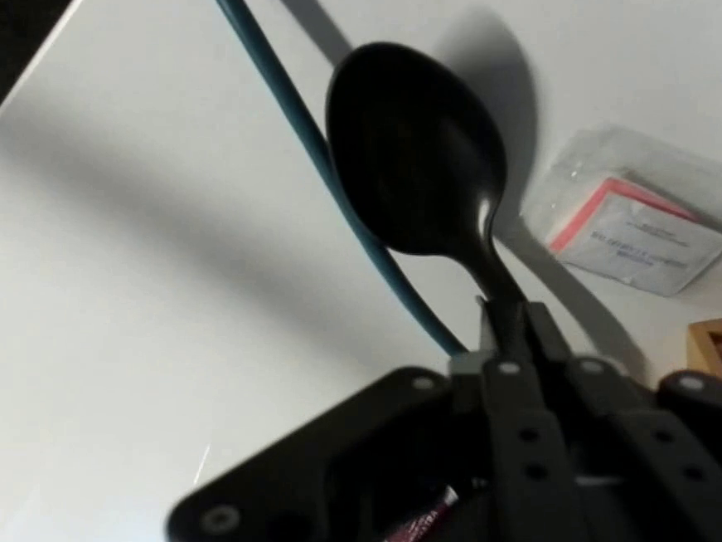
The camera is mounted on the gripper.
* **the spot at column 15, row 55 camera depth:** 47.9 inches
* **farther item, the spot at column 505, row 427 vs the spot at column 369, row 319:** The spot at column 369, row 319
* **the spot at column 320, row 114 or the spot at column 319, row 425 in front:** The spot at column 319, row 425
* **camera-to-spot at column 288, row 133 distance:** 10.1 inches
